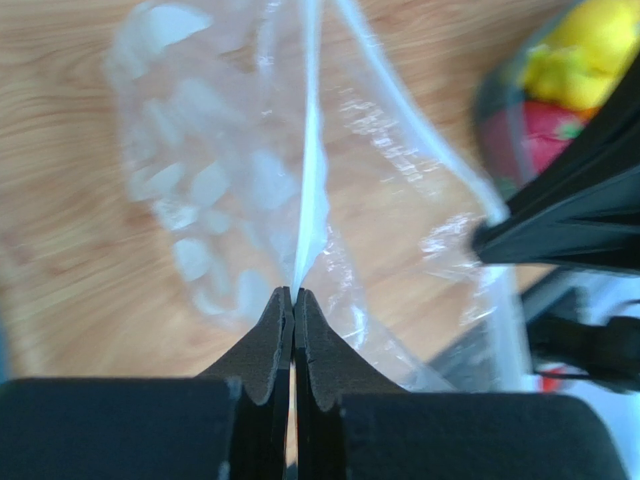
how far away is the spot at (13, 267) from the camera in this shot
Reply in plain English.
The range from the camera to the spot at (13, 267) is 269 millimetres.
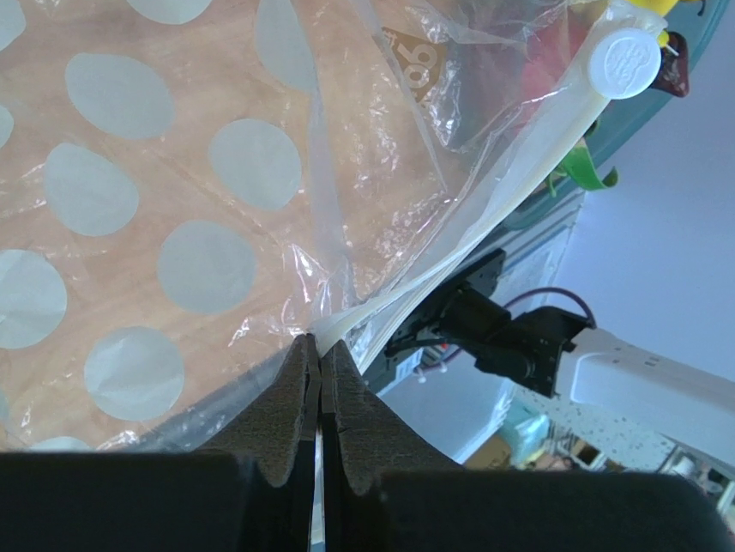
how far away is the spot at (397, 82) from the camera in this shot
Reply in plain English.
The range from the camera to the spot at (397, 82) is 344 millimetres.
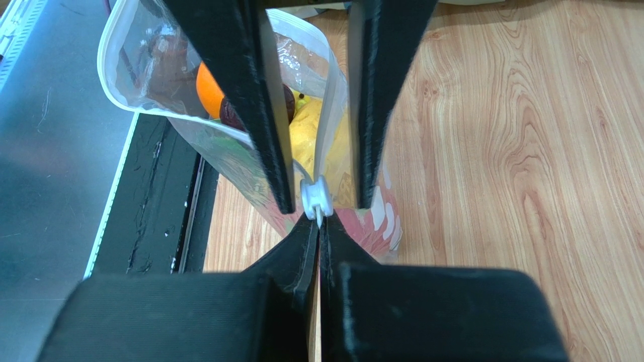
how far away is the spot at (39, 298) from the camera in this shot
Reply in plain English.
The range from the camera to the spot at (39, 298) is 418 millimetres.
